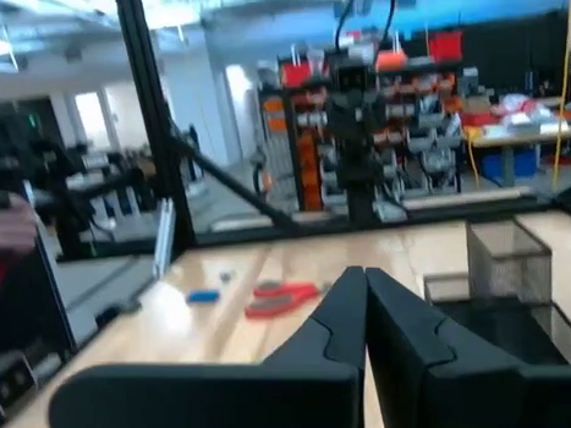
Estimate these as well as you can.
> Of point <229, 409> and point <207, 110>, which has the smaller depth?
point <229, 409>
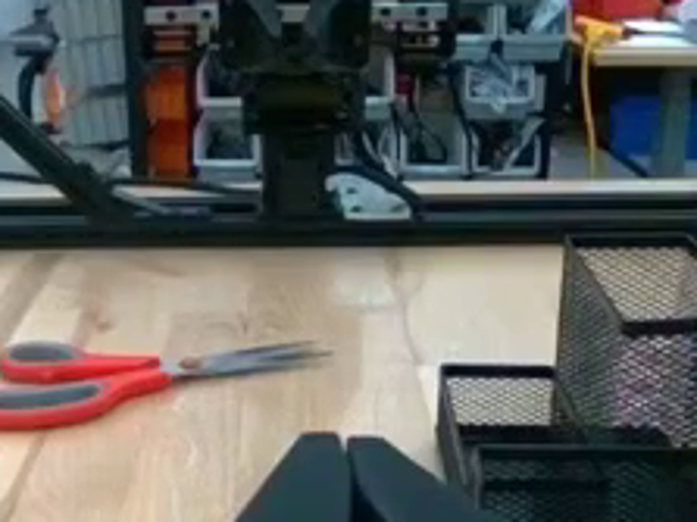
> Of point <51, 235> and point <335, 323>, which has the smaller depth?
point <335, 323>
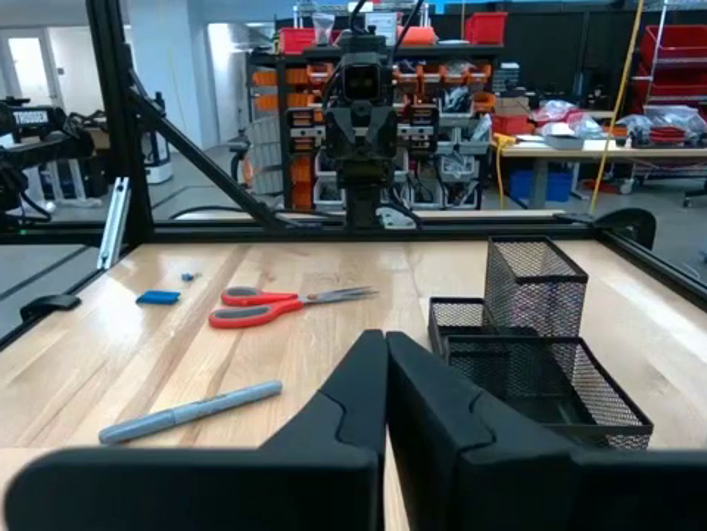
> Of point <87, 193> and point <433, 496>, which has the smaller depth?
point <433, 496>
